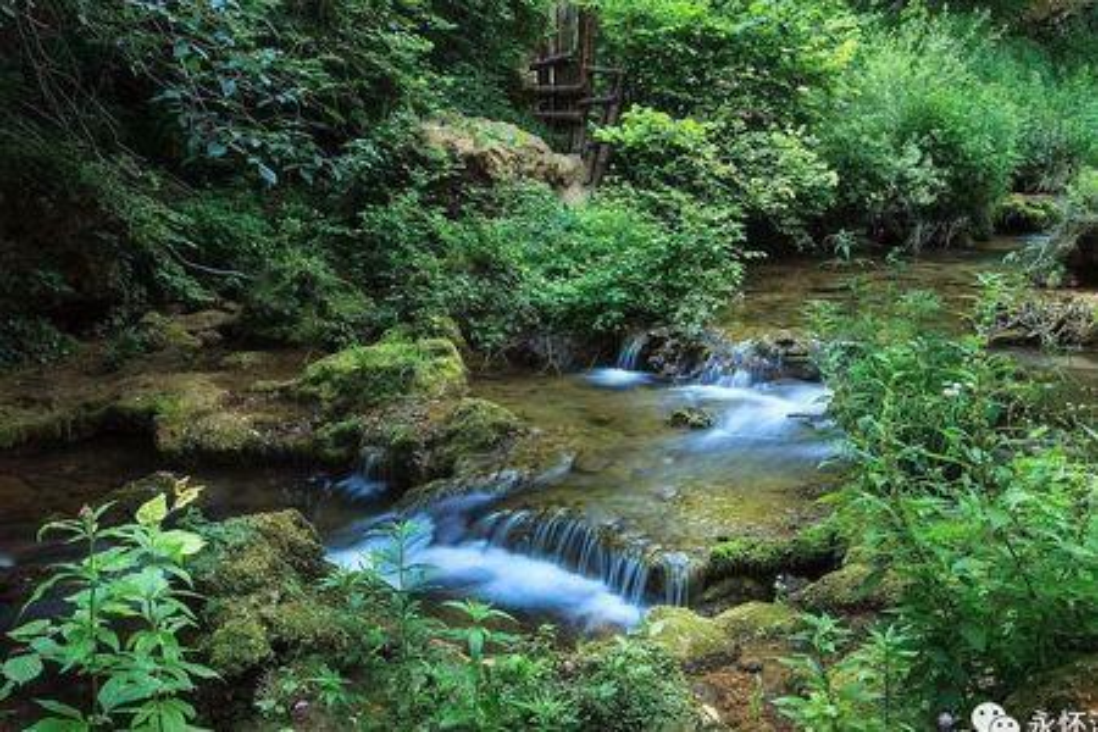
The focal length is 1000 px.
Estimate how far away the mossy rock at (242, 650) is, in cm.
382.6
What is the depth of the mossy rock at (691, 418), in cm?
755.7
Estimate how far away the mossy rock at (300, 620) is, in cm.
392.6
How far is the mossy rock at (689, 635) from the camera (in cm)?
430.7
